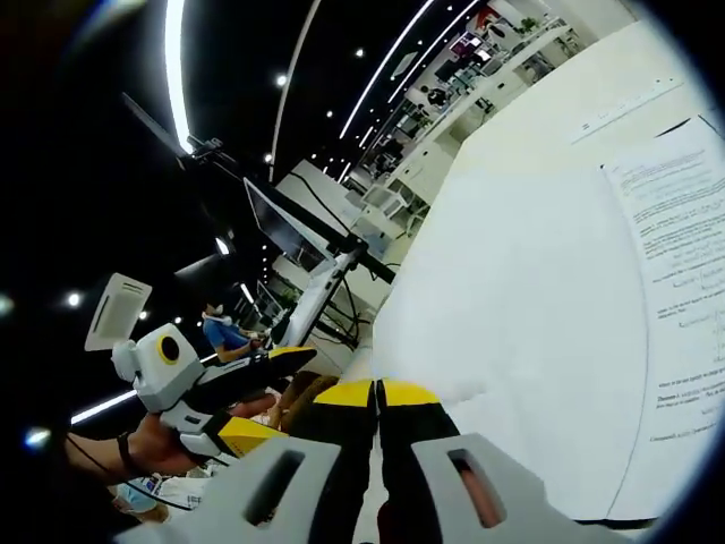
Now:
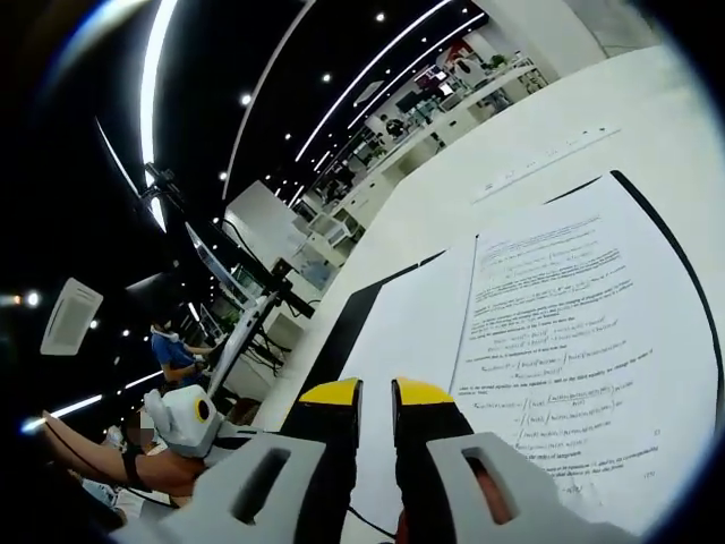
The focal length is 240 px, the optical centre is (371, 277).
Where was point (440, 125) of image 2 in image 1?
[486, 89]
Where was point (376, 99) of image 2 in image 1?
[413, 71]
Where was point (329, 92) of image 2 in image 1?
[364, 67]
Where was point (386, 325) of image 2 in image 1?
[526, 265]
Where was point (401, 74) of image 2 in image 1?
[433, 44]
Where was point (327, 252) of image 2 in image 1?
[383, 224]
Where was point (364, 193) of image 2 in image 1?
[417, 161]
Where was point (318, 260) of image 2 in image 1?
[374, 233]
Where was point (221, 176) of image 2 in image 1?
[266, 158]
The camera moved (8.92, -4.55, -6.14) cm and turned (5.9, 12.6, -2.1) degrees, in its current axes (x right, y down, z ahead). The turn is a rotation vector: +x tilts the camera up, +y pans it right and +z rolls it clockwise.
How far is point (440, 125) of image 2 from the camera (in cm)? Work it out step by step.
Same point in image 1: (486, 89)
Lens distortion: too large to triangulate
Depth by eye ≈ 180.4 cm
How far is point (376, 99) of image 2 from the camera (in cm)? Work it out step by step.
Same point in image 1: (413, 71)
Lens distortion: too large to triangulate
Depth by eye ≈ 481.9 cm
